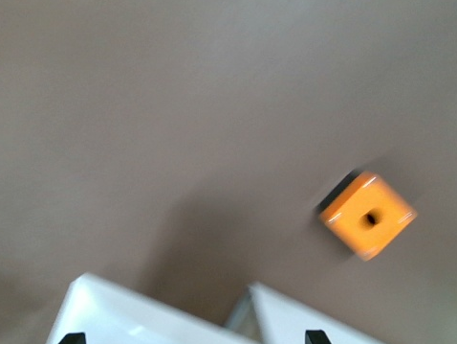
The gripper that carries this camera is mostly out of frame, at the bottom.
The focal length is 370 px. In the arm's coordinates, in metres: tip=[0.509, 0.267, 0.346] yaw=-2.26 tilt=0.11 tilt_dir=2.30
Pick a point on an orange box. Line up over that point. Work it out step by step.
Orange box: pixel (363, 211)
Going straight down, the gripper lands at: (213, 189)
Gap right in the picture ≈ 0.182 m
Gap up in the picture ≈ -0.018 m
Picture right, in the arm's axes = (cos(yaw), sin(yaw)) = (cos(-2.26), sin(-2.26)) = (-0.636, -0.772)
Picture up, in the arm's axes = (-sin(yaw), cos(yaw)) = (0.772, -0.636)
Move = gap right × picture right + gap up × picture up = 0.182 × (-0.636, -0.772) + (-0.018) × (0.772, -0.636) = (-0.130, -0.129) m
New position = tip + move = (0.509, 0.267) + (-0.130, -0.129) = (0.379, 0.138) m
Length of the move = √((-0.130)² + (-0.129)²) = 0.183 m
Lined up to begin with (within 0.02 m)? 0.183 ≥ 0.02, so no
